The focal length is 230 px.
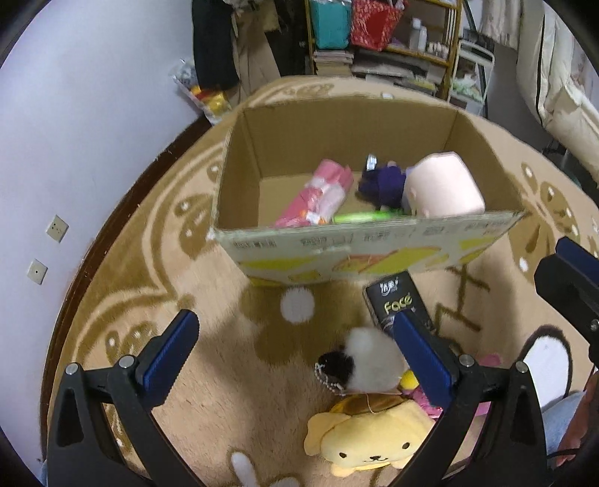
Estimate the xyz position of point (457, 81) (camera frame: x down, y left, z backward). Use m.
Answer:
(-0.770, -0.756, -0.676)

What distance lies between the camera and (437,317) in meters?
0.192

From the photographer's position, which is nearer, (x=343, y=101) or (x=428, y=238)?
(x=428, y=238)

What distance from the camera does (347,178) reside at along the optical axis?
247 mm

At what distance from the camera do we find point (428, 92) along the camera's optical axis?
826 mm

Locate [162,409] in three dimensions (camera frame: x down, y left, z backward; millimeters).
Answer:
(166, 136, -159)

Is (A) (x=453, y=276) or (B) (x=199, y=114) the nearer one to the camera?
(A) (x=453, y=276)

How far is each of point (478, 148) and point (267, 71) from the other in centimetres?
107.7

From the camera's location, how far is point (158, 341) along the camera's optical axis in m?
0.073

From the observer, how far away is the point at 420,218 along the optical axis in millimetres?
119

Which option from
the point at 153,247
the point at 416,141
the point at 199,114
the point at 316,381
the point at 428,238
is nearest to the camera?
the point at 428,238

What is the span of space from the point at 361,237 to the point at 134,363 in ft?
0.429

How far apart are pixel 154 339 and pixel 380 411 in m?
0.158

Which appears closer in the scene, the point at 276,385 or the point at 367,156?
the point at 276,385

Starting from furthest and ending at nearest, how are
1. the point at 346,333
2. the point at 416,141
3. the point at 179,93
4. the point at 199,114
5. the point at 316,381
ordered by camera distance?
the point at 199,114
the point at 179,93
the point at 416,141
the point at 346,333
the point at 316,381

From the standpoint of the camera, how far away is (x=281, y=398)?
0.168 metres

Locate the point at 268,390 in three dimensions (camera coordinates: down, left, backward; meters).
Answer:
(0.127, 0.024, -0.172)

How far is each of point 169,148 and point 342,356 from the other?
1.235 m

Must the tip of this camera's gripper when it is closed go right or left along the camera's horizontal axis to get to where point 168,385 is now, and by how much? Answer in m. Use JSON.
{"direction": "left", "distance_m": 0.048}

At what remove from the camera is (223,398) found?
168 millimetres

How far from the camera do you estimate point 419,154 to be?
24.6cm

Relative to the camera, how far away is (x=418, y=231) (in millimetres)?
132

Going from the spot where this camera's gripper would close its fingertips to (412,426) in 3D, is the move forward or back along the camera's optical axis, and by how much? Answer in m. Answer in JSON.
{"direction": "back", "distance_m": 0.019}

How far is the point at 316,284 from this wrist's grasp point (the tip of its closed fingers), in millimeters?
92

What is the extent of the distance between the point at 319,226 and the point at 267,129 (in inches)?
5.84

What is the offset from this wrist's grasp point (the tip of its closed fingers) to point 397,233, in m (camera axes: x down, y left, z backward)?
(-0.042, -0.062, -0.002)

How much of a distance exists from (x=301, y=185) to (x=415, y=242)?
6.40 inches
